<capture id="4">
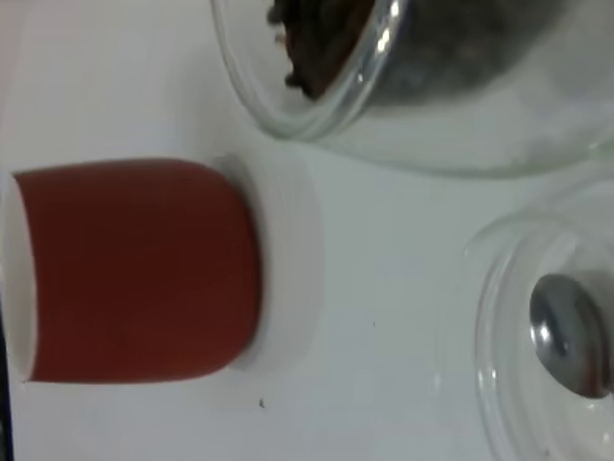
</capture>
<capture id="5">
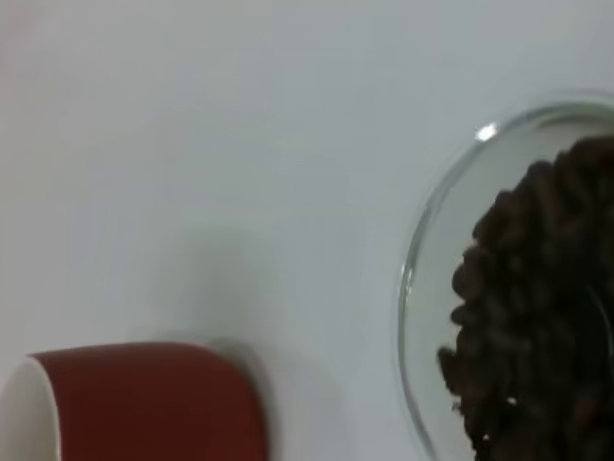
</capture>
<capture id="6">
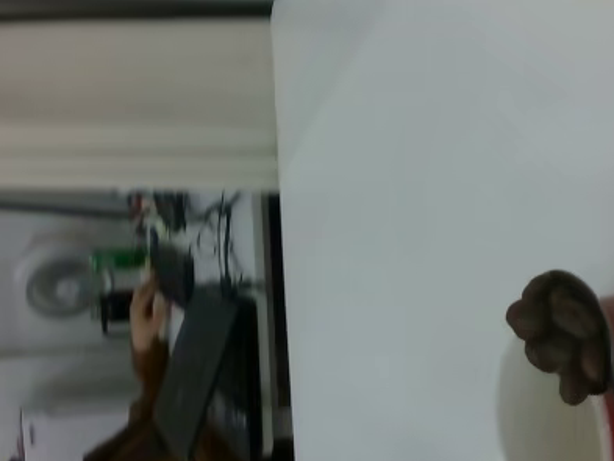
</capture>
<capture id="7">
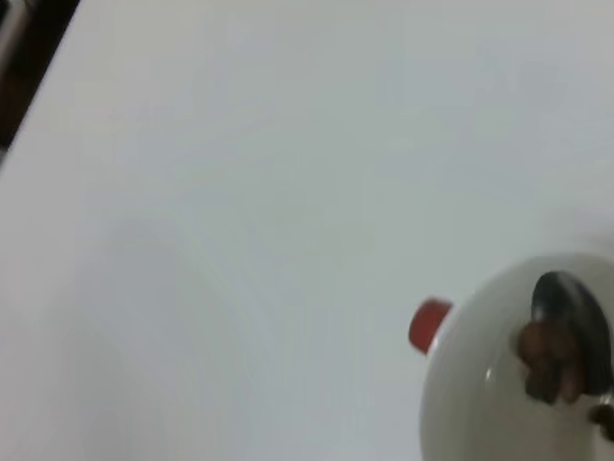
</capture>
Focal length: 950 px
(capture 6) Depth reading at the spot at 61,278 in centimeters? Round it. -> 306
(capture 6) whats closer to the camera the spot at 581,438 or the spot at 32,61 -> spot at 581,438
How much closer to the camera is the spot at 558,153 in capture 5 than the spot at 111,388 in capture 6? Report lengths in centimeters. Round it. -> 306
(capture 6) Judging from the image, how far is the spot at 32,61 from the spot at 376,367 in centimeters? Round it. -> 43
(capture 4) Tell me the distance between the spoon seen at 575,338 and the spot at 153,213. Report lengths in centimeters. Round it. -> 20
